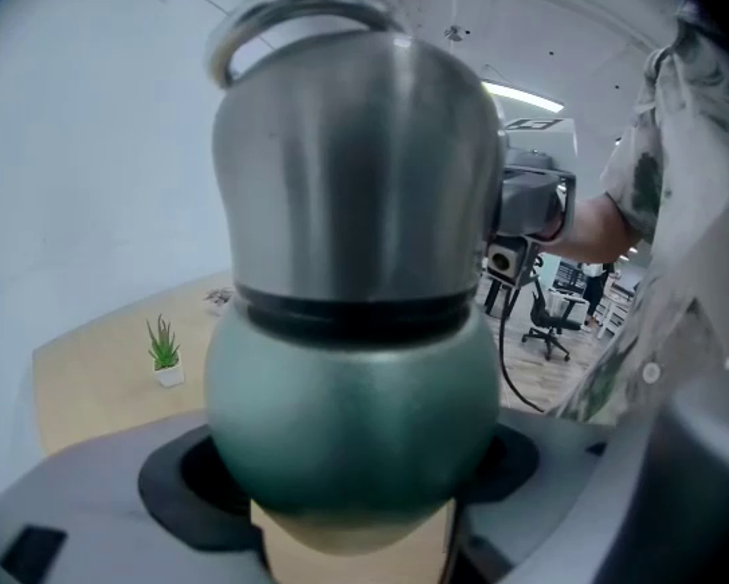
In the real scene, the steel lid located at (355, 155) and pixel (445, 379) are separated by 85 mm, point to point.
The depth of pixel (246, 152) is 63 mm.
Measured from the camera, the steel lid located at (355, 155) is 64 mm away.
